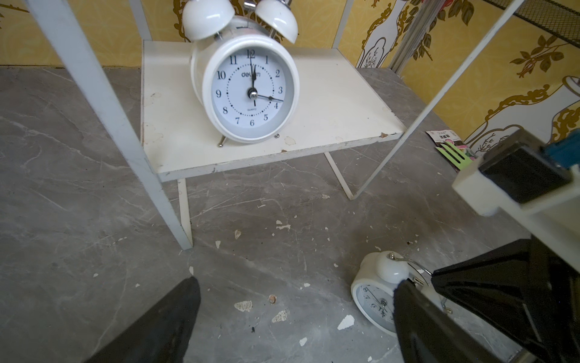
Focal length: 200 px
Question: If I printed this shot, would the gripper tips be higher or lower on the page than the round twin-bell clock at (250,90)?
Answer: lower

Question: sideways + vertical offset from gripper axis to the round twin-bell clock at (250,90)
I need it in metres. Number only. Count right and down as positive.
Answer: -0.030, -0.073

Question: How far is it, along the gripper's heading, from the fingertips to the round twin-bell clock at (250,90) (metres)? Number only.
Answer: 0.099

